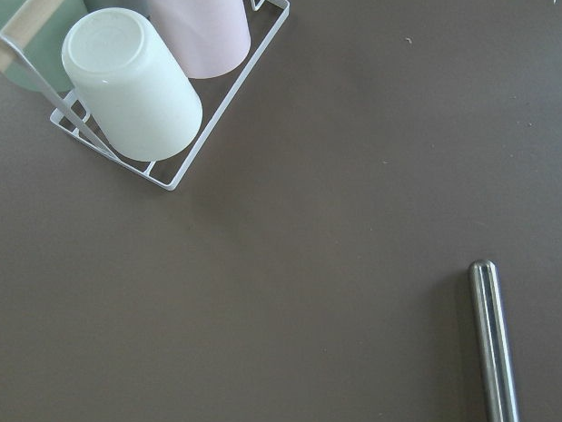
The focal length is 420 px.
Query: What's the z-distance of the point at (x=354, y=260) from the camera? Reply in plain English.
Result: The photo places the point at (x=354, y=260) at a depth of 38.8 centimeters.
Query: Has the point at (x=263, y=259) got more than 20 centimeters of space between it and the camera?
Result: yes
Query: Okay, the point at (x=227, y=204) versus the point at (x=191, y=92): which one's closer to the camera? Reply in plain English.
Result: Of the point at (x=227, y=204) and the point at (x=191, y=92), the lower depth value goes to the point at (x=191, y=92).
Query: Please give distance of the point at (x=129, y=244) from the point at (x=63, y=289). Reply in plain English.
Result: The real-world distance between the point at (x=129, y=244) and the point at (x=63, y=289) is approximately 6.8 centimeters.
